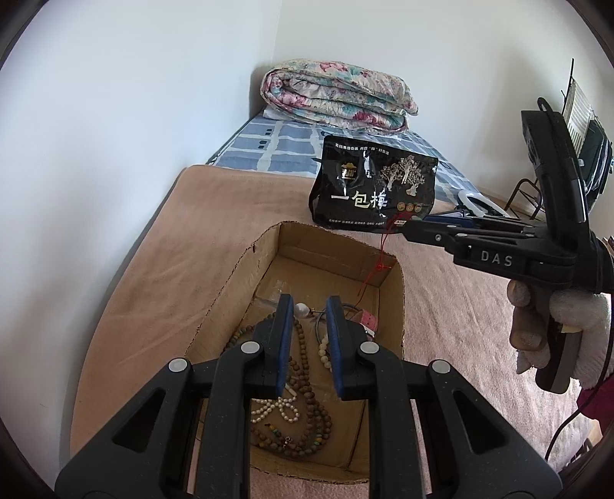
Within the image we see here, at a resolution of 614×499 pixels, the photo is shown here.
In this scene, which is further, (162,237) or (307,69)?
(307,69)

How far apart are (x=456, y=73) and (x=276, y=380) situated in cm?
193.6

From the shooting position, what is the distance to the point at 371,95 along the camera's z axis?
2.963 ft

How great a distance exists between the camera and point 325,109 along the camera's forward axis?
0.946 m

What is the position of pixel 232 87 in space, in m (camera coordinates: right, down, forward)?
(-0.252, -0.516, 0.641)

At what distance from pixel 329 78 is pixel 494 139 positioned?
158.0 centimetres

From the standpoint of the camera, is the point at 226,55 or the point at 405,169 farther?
the point at 226,55

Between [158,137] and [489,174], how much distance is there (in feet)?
7.624

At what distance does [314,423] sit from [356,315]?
13.9cm

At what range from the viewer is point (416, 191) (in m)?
0.410

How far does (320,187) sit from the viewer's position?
369mm

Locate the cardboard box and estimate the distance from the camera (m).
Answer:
(395, 303), 0.251 m

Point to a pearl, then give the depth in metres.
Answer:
(301, 309), 0.269 metres

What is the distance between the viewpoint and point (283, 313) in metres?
0.104

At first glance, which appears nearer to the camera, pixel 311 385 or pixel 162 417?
pixel 162 417

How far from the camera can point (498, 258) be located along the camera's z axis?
10.0 centimetres

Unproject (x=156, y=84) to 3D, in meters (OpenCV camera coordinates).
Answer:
(-0.254, -0.265, 0.271)

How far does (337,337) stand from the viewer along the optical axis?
88mm

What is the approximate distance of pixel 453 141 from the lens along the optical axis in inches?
57.71
